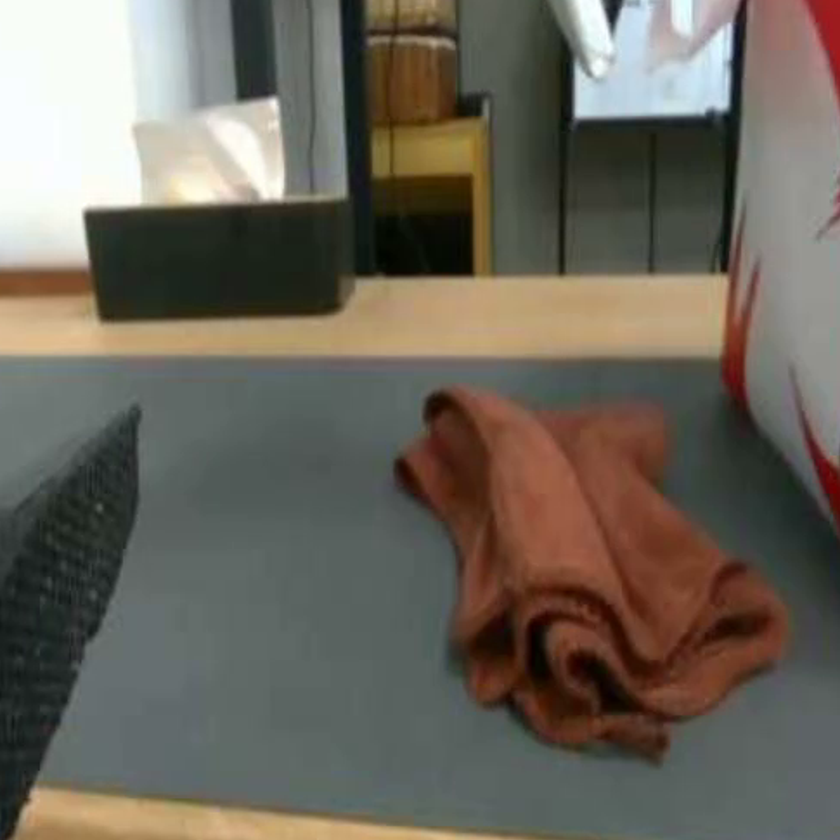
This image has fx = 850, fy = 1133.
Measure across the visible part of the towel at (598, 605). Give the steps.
Physical span ≈ 16.5 cm
Edge pixels: (458, 387), (675, 724)
Apparent span = sqrt((675 - 458)^2 + (724 - 387)^2) = 401 px
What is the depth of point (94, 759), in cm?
27.4
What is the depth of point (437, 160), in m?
2.319
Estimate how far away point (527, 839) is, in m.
0.237
